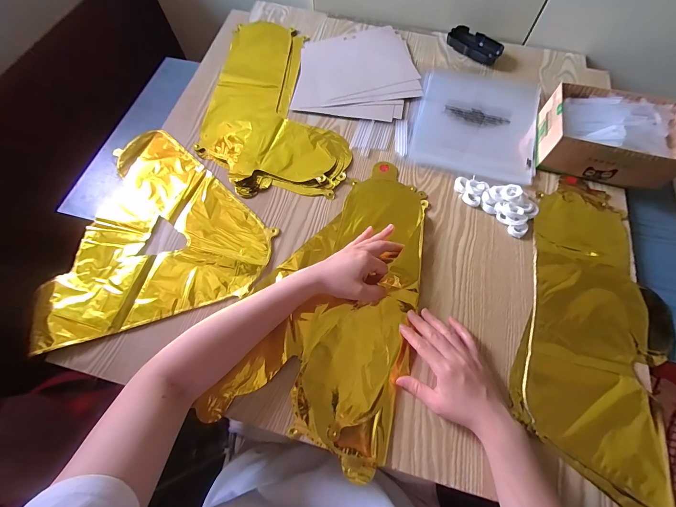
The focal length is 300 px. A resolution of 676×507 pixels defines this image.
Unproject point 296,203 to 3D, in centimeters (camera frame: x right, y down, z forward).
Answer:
(-6.8, -8.3, 50.0)

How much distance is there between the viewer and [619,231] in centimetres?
45.7

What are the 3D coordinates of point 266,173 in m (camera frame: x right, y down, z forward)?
(-0.123, -0.137, 0.518)

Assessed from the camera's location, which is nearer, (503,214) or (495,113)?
(503,214)

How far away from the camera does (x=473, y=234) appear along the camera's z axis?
0.469 m

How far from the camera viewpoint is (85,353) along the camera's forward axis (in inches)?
16.07

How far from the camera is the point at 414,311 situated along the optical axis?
16.18 inches

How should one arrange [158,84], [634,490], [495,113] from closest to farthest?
[634,490], [495,113], [158,84]

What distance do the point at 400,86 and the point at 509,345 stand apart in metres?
0.498

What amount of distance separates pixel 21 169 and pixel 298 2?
1.100 m

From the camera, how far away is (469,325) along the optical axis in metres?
0.415

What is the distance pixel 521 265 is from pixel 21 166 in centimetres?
107.5

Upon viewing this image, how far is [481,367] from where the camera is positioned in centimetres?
36.3

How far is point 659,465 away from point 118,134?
0.965m

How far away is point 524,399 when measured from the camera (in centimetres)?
37.8

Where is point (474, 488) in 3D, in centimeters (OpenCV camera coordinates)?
(15.5, 26.5, 34.3)

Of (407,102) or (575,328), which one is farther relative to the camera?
(407,102)

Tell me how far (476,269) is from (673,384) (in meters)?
0.706

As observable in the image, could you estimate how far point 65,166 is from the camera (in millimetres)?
818

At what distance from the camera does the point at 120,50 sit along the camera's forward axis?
2.669 feet

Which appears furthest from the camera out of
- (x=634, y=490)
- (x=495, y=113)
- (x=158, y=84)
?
(x=158, y=84)

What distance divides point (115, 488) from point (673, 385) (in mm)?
1083

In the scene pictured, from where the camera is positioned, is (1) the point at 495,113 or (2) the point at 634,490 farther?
(1) the point at 495,113
